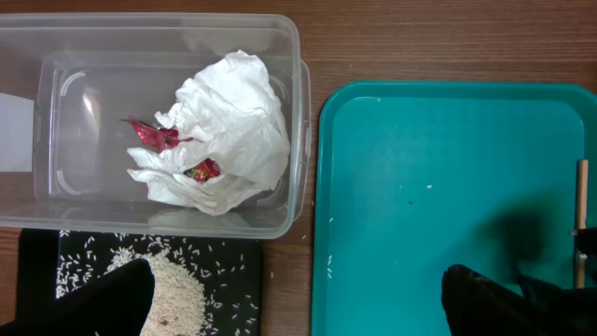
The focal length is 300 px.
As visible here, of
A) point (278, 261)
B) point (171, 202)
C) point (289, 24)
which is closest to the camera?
point (289, 24)

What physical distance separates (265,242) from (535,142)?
31.9 cm

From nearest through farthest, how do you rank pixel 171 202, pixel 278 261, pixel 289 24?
pixel 289 24 → pixel 171 202 → pixel 278 261

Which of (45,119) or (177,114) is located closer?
(177,114)

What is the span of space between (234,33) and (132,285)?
9.31 inches

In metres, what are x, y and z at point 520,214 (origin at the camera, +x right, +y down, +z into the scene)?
(0.243, 0.049, 0.329)

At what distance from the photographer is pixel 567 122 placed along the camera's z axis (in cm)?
32.6

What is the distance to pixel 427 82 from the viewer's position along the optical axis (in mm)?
324

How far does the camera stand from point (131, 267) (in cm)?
8.4

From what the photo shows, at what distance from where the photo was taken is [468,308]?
0.268ft

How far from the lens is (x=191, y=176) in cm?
29.4

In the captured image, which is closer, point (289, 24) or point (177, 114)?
point (289, 24)

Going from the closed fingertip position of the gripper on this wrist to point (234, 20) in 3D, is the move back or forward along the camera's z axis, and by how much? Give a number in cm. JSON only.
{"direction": "forward", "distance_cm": 15.3}

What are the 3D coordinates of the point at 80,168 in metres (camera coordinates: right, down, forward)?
(-0.263, -0.001, 0.361)

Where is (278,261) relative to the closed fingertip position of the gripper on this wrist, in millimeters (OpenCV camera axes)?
(-23, 73, 253)

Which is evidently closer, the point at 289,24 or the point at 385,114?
the point at 289,24

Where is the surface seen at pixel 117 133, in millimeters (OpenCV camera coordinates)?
(-218, -42, 360)

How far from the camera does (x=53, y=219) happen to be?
281mm

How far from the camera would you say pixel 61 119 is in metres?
0.360

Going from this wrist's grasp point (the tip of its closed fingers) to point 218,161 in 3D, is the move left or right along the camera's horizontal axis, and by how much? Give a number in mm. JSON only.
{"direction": "left", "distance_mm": 77}

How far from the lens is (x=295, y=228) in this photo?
347mm

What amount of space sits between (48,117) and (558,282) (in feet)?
1.990

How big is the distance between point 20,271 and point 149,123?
0.238m

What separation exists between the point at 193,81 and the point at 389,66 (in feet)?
0.714

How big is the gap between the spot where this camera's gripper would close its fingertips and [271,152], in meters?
0.235

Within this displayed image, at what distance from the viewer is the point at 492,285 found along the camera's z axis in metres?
0.076

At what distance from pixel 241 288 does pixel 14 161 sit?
27.9cm
